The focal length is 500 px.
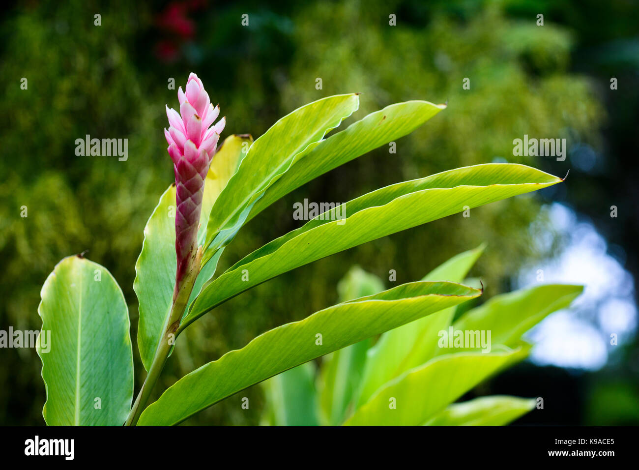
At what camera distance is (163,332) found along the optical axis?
0.34 meters

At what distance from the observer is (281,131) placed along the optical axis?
35 centimetres

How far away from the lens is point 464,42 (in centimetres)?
218

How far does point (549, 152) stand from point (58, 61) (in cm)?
188

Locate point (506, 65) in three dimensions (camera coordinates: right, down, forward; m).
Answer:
(0.80, -0.73, 2.14)

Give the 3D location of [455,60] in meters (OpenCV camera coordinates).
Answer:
(0.58, -0.75, 2.14)

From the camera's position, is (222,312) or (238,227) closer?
(238,227)

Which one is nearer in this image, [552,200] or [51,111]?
[51,111]

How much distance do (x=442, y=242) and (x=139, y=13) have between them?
138 centimetres

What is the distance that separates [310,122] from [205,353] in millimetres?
1405

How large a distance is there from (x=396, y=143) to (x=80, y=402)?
5.44 feet

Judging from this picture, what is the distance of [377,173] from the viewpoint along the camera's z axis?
1.92m

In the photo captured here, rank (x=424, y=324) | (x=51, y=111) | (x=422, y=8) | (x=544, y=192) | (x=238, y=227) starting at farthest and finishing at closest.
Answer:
(x=544, y=192), (x=422, y=8), (x=51, y=111), (x=424, y=324), (x=238, y=227)

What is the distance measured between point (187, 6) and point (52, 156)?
26.1 inches

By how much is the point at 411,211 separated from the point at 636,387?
4.88m

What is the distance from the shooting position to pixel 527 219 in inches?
81.4

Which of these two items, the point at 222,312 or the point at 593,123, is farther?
the point at 593,123

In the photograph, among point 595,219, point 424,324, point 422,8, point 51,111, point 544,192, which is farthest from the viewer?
point 595,219

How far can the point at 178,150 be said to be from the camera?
0.32m

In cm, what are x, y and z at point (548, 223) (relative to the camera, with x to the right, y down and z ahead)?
(97, -5, 212)

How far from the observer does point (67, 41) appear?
1.62 metres

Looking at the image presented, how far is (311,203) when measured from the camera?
187 centimetres

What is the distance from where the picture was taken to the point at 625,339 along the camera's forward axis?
16.4 feet
